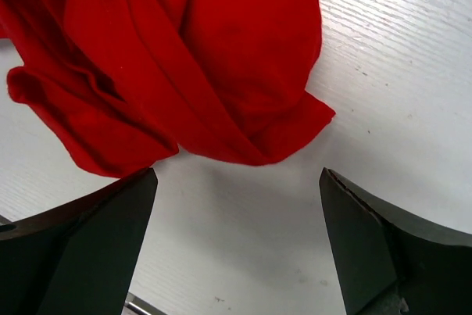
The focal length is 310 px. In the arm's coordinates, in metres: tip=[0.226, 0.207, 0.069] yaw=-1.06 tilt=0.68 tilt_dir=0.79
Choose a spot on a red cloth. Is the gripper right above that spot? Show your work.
Red cloth: at (153, 50)
Where the gripper would land: (259, 146)
Offset right in the image ≈ -0.025 m
Offset up in the image ≈ 0.058 m
Image right, in the arm's axes = (cos(yaw), sin(yaw)) = (cos(-1.06), sin(-1.06)) = (0.489, -0.872)
Image up, in the arm's axes = (-sin(yaw), cos(yaw)) = (0.872, 0.489)
Move = offset right * image right + offset up * image up = -0.025 * (0.489, -0.872) + 0.058 * (0.872, 0.489) = (0.038, 0.050) m
Target = tip + move = (0.226, 0.207) + (0.038, 0.050) = (0.264, 0.257) m
Length of the move = sqrt(0.038^2 + 0.050^2) = 0.063 m
Lined up (within 0.02 m)? 0.063 >= 0.02, so no
